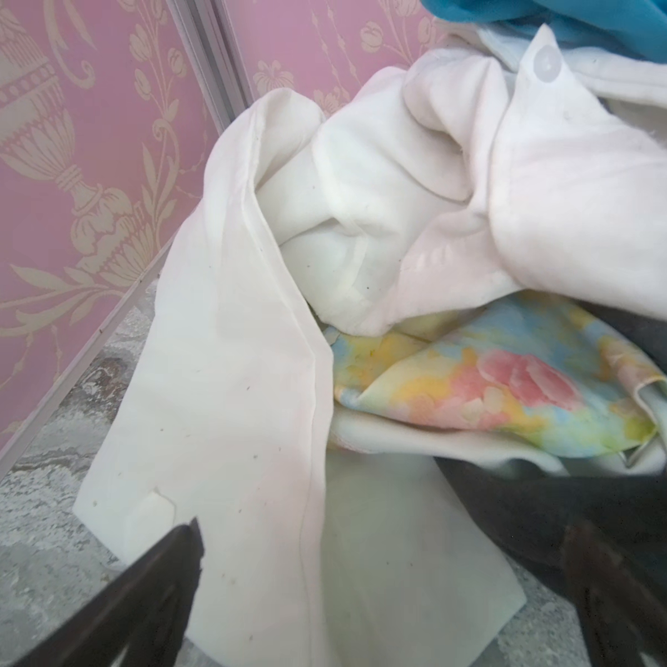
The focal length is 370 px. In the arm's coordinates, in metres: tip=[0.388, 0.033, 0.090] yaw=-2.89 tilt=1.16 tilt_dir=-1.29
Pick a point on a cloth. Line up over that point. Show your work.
Cloth: at (662, 31)
Going straight down, the gripper lands at: (391, 588)
Gap right in the picture ≈ 0.123 m
Gap up in the picture ≈ 0.168 m
Picture right, in the arm's axes = (cos(yaw), sin(yaw)) = (cos(-2.89), sin(-2.89)) = (-0.969, -0.249)
Picture up, in the arm's axes = (-sin(yaw), cos(yaw)) = (0.249, -0.969)
Move = gap right × picture right + gap up × picture up = 0.123 × (-0.969, -0.249) + 0.168 × (0.249, -0.969) = (-0.077, -0.193) m
New position = tip + move = (0.388, 0.033) + (-0.077, -0.193) = (0.311, -0.160) m
Distance to move = √((-0.077)² + (-0.193)²) = 0.208 m
Lined up already (within 0.02 m)? 0.208 ≥ 0.02, so no
